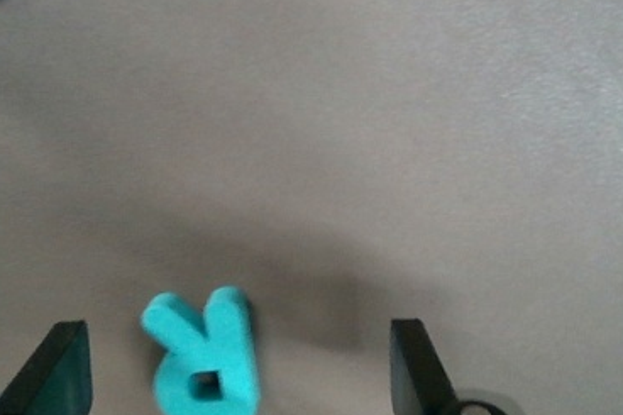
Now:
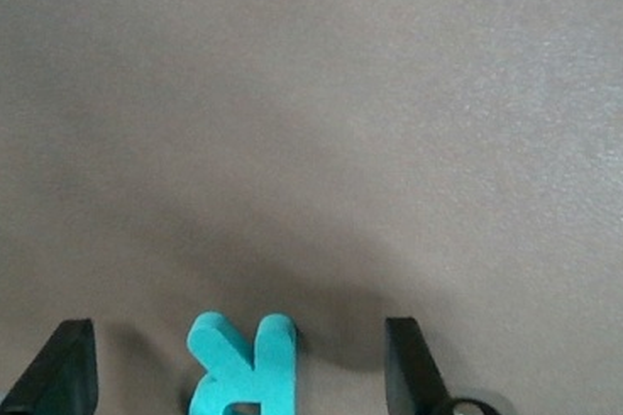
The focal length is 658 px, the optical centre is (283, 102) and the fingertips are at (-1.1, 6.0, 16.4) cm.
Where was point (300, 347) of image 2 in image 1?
[253, 315]
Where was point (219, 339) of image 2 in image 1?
[172, 316]
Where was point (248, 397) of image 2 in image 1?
[206, 366]
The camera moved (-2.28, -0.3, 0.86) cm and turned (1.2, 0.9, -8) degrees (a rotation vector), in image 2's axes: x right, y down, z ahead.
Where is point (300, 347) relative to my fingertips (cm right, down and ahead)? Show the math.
Same point in image 1: (253, 315)
Lens distortion: small
With the camera's turn undone = (253, 315) rotated by (-1.2, -0.9, 8) degrees = (212, 324)
Disparity in x = 212 - 300 = -88 px
Pixels from centre = 212 - 283 = -71 px
Depth = (focal length * move right - pixels from centre * move ahead) / disparity = (658 * (-2.28) - (-71) * 0.86) / (-88) = (-1500.24 - (-61.06)) / (-88) = -1439.18 / (-88) = 16.4 cm
Right of the camera = (x - centre x) * depth / focal length = (300 - 283) * 16.4 / 658 = 0.4 cm
Down from the camera = (y - centre y) * depth / focal length = (347 - 102) * 16.4 / 658 = 6.1 cm
From the fingertips = (right, down, depth) - fingertips = (0.4, 6.1, 16.4) - (-1.1, 6.0, 16.4) = (1.5, 0.1, 0.0) cm
Is that point where the fingertips would close? yes
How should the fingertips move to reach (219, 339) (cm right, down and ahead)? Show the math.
Same point in image 1: (172, 316)
Lens distortion: small
With the camera's turn undone = (172, 316) rotated by (-1.2, -0.9, 8) degrees = (131, 314)
Disparity in x = 131 - 219 = -88 px
Pixels from centre = 131 - 283 = -152 px
Depth = (focal length * move right - pixels from centre * move ahead) / disparity = (658 * (-2.28) - (-152) * 0.86) / (-88) = (-1500.24 - (-130.72)) / (-88) = -1369.52 / (-88) = 15.6 cm
Right of the camera = (x - centre x) * depth / focal length = (219 - 283) * 15.6 / 658 = -1.5 cm
Down from the camera = (y - centre y) * depth / focal length = (339 - 102) * 15.6 / 658 = 5.6 cm
From the fingertips = (right, down, depth) - fingertips = (-1.5, 5.6, 15.6) - (-1.1, 6.0, 16.4) = (-0.4, -0.4, -0.8) cm
Is that point where the fingertips would close? yes
